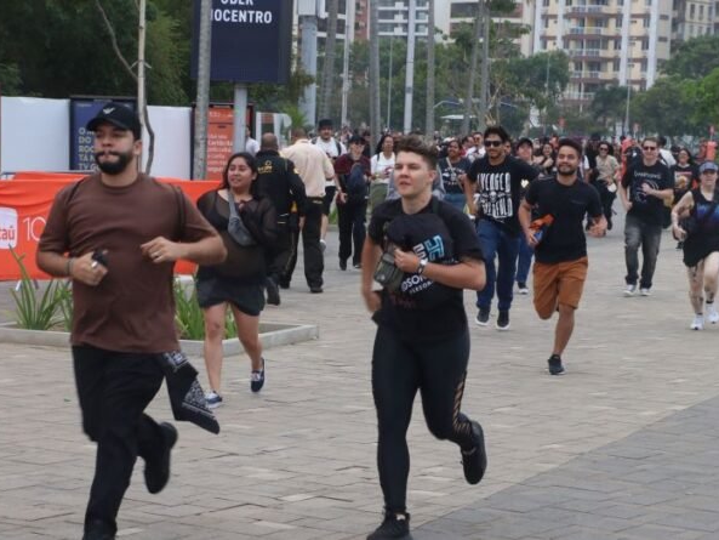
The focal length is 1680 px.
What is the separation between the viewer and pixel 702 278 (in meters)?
15.6

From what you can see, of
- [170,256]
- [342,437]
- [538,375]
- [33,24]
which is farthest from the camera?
[33,24]

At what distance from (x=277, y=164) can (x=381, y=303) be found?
8.29 m

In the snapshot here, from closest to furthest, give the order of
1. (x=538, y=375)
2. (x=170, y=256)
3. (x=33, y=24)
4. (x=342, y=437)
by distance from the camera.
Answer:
1. (x=170, y=256)
2. (x=342, y=437)
3. (x=538, y=375)
4. (x=33, y=24)

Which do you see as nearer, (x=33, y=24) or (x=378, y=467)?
(x=378, y=467)

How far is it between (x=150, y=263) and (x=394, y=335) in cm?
116

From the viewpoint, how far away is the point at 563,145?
511 inches

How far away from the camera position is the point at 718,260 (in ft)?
50.5

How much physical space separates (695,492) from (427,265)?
209cm

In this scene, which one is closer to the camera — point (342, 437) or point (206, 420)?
point (206, 420)

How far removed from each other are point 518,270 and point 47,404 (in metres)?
9.17

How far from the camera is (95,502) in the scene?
634 centimetres

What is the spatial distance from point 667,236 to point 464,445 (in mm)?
23386

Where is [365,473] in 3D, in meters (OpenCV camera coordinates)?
(0.03, 1.02, 8.41)

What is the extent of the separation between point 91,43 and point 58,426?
98.3 feet

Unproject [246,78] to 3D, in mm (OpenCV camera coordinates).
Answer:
(-1160, -1971, 17282)

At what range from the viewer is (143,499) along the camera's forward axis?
768 centimetres

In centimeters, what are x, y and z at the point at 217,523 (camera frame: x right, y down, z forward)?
(-61, 108, 719)

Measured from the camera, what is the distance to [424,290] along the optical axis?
274 inches

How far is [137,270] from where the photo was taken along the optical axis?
21.1 feet

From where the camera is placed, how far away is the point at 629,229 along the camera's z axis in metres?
19.1

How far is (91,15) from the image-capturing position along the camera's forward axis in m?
37.7
